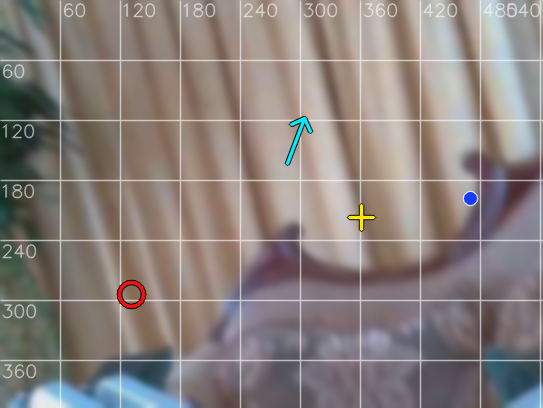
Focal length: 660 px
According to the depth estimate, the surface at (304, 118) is 2.39 metres from the camera.
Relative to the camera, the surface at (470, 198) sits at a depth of 2.21 metres.
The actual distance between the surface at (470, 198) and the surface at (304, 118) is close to 0.65 metres.
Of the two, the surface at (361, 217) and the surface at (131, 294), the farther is the surface at (131, 294).
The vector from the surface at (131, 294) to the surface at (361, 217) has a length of 1.05 metres.
